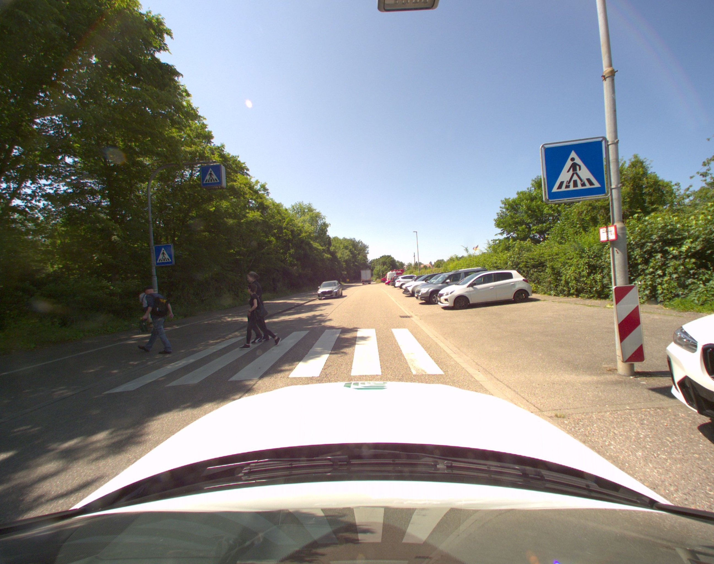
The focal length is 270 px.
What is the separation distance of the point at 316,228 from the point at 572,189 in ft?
203

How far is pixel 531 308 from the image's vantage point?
9.31 m

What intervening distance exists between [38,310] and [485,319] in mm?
15547

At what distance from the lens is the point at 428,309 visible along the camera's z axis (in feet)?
39.9

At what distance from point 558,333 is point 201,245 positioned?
19573 millimetres

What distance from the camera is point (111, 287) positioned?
33.5 feet

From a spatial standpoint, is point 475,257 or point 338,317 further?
point 475,257

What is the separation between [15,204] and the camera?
682 centimetres

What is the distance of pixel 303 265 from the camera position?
40.3 m

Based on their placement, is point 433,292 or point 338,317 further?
point 433,292

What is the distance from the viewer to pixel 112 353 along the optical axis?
6.86 meters

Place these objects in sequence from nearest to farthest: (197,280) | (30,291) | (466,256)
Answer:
(30,291) → (197,280) → (466,256)

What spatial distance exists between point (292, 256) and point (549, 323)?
40.1 meters

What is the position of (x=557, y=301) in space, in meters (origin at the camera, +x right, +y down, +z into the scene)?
(7.47, 0.80, 10.20)

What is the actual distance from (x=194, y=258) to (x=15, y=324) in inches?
316

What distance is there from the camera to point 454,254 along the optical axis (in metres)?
28.7

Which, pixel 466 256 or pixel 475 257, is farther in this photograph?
pixel 466 256

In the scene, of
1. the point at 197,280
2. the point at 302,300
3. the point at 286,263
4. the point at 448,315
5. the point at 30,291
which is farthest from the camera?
the point at 286,263

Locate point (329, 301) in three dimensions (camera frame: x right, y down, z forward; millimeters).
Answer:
(-2390, 1540, 19602)

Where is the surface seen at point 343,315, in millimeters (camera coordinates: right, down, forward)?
(-772, 1482, 11452)

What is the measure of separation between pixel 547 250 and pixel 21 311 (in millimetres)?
21620

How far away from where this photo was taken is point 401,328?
26.9ft

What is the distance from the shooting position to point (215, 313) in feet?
48.5
